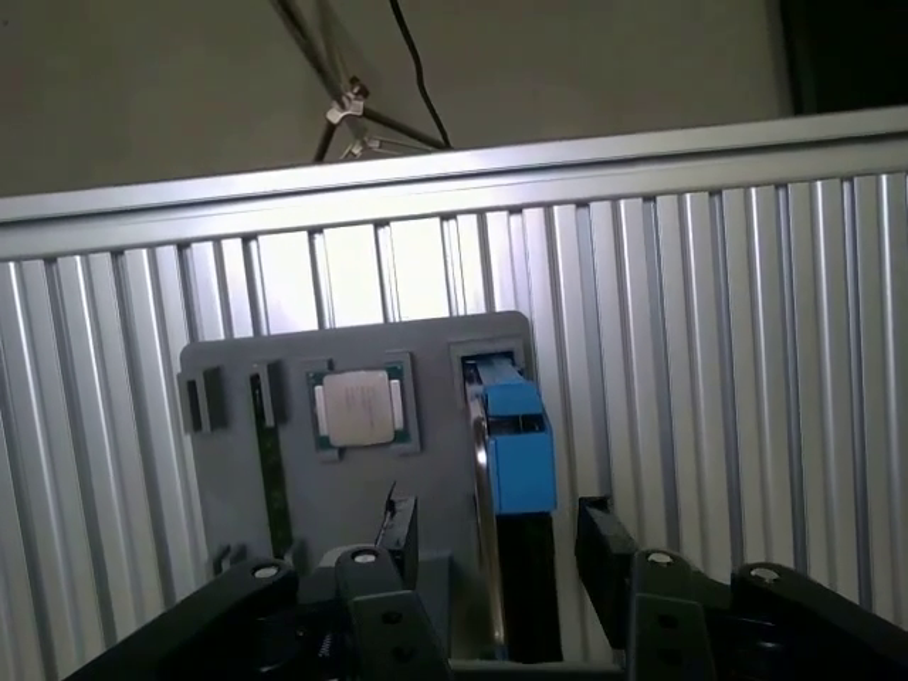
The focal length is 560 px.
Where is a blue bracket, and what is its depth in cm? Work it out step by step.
Pixel: (521, 447)
Edges: (488, 438), (550, 430)
Size in pixels = √((550 − 488)² + (438 − 430)²) = 63 px
Real size ≈ 2.0 cm
Depth = focal length × real size ÷ size in pixels = 560 × 2.0 ÷ 63 = 17.8 cm
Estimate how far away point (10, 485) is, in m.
0.338
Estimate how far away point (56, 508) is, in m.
0.339
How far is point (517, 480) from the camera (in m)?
0.178
